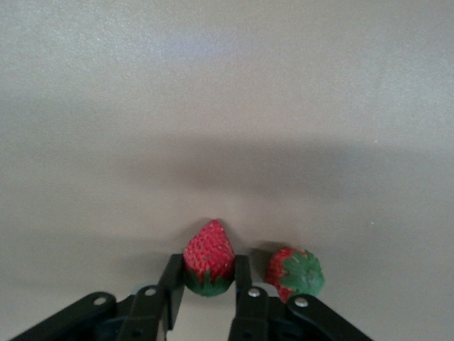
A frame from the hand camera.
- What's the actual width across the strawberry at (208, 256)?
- Approx. 2.7 cm.
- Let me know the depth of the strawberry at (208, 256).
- Approx. 14.3 cm.
